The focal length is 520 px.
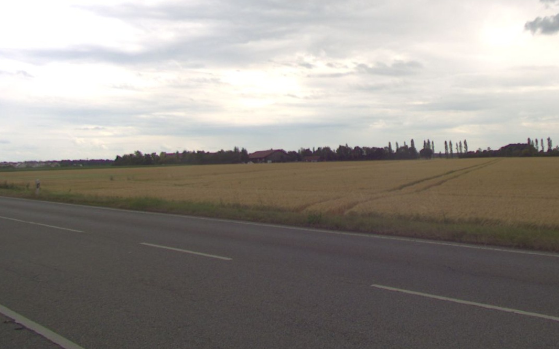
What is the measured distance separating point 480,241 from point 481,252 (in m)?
1.12

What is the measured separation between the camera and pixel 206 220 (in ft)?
52.4

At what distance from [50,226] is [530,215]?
13.2 meters

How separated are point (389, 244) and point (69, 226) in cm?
913

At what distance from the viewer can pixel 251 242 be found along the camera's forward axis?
10888 millimetres

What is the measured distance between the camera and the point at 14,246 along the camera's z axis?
11169 mm

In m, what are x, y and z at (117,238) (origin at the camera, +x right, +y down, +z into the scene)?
(-3.56, 1.37, 12.19)

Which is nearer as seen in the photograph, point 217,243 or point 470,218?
point 217,243

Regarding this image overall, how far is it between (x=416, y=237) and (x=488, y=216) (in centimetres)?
460

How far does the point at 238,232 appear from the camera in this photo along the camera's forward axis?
1267 cm

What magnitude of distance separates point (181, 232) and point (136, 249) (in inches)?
106

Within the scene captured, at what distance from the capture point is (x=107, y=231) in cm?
1345

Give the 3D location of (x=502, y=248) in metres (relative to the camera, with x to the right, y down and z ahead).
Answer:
(4.12, 1.33, 9.34)

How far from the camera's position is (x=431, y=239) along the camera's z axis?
34.9ft

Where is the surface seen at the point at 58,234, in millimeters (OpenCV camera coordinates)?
(-5202, 1373, 13160)

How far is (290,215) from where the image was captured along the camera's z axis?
16.4 metres

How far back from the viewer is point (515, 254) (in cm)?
854

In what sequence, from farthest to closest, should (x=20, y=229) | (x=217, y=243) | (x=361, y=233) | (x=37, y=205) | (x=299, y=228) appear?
1. (x=37, y=205)
2. (x=20, y=229)
3. (x=299, y=228)
4. (x=361, y=233)
5. (x=217, y=243)

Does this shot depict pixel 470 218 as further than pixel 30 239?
Yes

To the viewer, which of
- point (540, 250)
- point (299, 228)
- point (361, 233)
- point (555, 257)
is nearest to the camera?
point (555, 257)

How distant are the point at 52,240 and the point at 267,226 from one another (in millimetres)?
5041

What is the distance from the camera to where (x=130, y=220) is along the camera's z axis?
16.6 m
